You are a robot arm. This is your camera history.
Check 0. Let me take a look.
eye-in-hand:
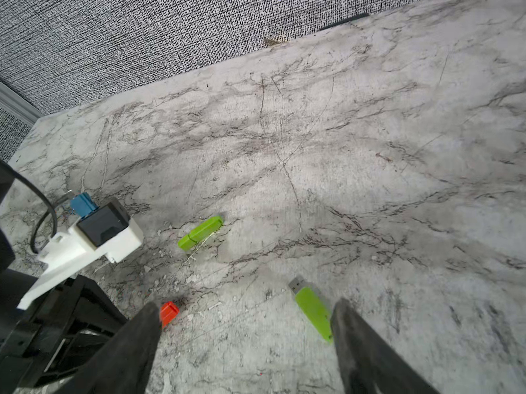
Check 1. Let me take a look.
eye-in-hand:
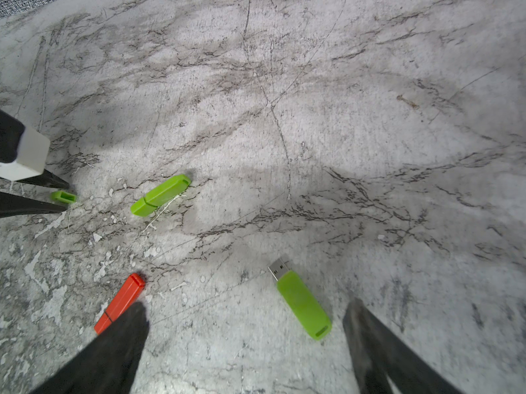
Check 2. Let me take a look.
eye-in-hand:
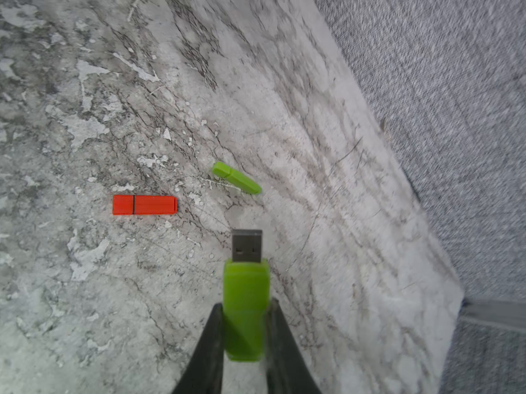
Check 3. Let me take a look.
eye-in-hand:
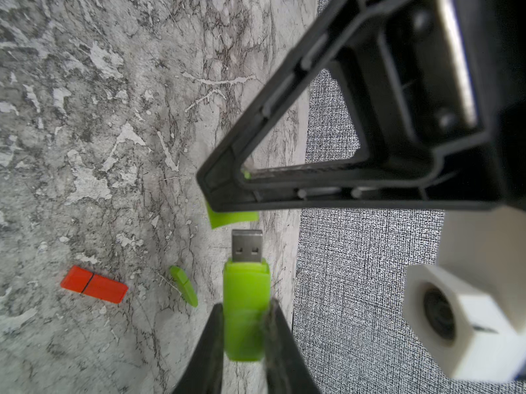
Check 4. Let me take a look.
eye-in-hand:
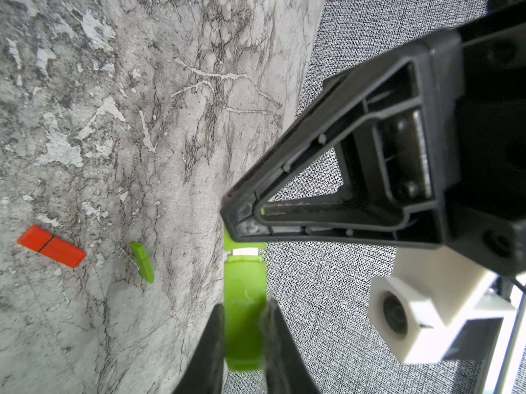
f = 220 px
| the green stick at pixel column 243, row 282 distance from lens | 88 mm. |
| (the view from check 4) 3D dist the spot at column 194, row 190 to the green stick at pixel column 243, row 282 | 286 mm. |
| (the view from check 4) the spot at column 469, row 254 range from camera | 81 mm. |
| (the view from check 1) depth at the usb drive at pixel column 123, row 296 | 197 mm. |
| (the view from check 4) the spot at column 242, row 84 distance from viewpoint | 396 mm. |
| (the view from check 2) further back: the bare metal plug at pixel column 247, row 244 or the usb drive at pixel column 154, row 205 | The usb drive. |
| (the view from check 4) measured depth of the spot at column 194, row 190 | 352 mm. |
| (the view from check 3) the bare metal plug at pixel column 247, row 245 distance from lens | 88 mm. |
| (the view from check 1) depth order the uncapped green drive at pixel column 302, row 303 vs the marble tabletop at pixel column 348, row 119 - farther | The marble tabletop. |
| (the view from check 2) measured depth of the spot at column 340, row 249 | 356 mm. |
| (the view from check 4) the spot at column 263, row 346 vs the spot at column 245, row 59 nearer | The spot at column 263, row 346. |
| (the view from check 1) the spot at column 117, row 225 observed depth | 230 mm. |
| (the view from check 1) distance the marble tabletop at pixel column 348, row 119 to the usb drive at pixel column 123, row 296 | 259 mm. |
